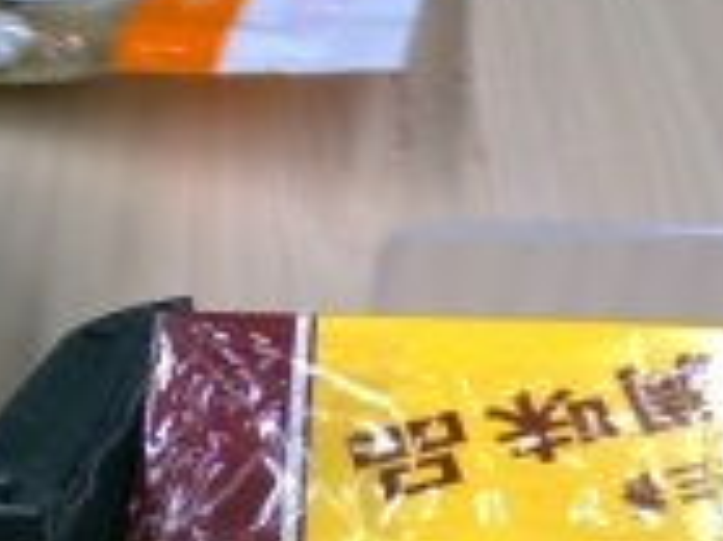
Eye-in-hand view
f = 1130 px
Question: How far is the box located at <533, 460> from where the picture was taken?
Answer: 7.1cm from the camera.

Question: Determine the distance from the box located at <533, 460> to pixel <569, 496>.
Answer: I'd say 0.3cm.

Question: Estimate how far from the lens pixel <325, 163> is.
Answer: I'd say 39.8cm.

